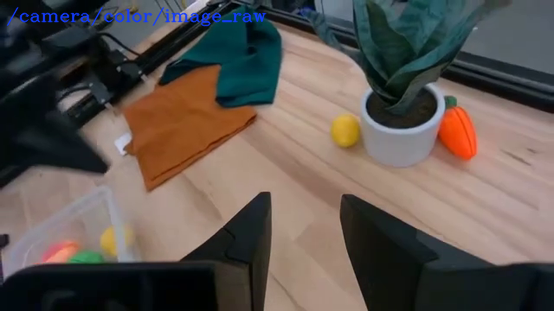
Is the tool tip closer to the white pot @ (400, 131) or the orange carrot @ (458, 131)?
The jaws are nearer to one of the white pot @ (400, 131) and the orange carrot @ (458, 131), namely the white pot.
